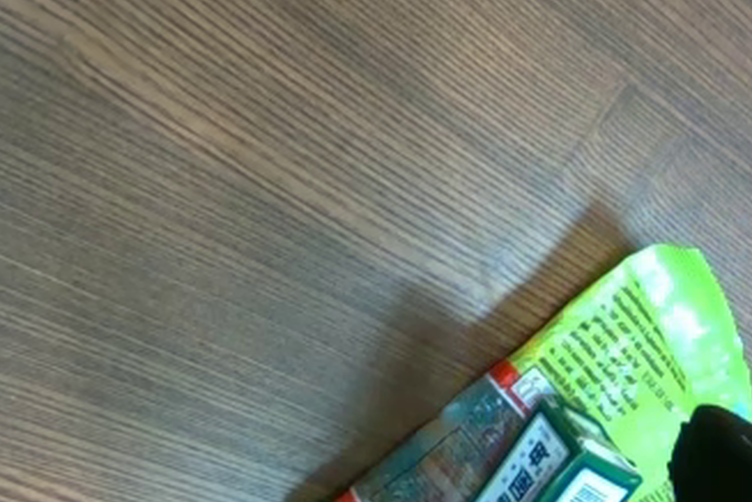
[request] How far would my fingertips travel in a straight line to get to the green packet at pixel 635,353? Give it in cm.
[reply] 21.4 cm
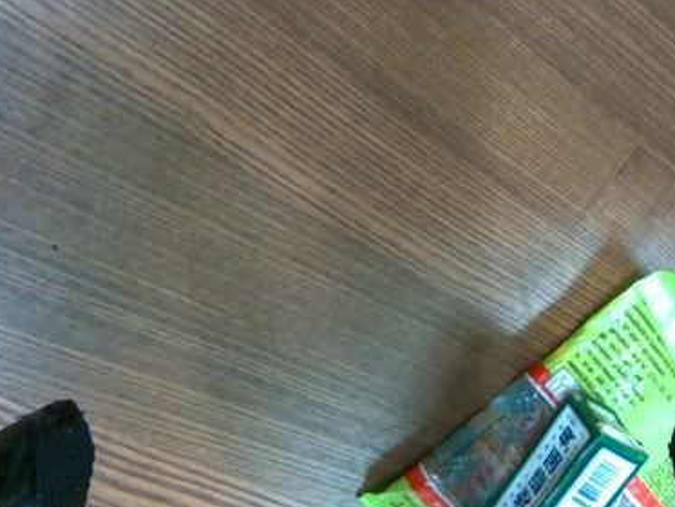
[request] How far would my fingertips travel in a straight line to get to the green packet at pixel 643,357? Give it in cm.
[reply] 21.4 cm
